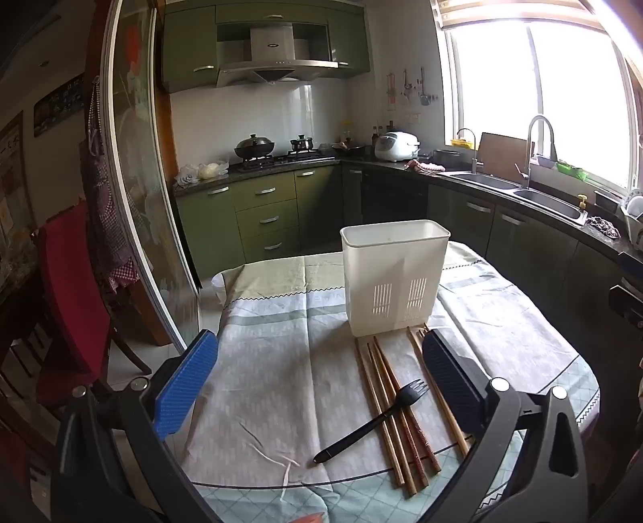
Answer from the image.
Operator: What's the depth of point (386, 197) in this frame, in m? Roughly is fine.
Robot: 1.47 metres
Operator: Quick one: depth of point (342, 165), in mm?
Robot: 1811 millimetres
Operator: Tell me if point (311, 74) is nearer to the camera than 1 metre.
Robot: no
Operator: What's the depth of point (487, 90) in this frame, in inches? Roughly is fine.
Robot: 42 inches
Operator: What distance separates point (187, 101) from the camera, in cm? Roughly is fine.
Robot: 155 centimetres
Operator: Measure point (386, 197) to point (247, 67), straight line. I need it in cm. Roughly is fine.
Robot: 136 centimetres
